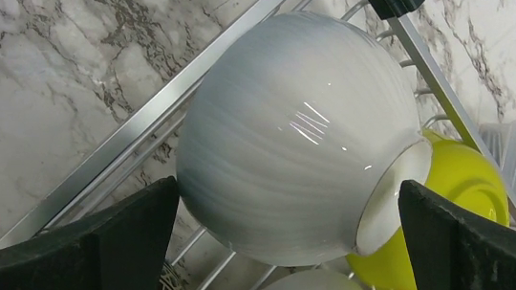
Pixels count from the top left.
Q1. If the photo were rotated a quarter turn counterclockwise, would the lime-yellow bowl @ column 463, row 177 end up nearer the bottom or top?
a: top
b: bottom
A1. a

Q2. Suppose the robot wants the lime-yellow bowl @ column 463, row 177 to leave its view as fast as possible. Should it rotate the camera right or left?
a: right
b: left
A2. b

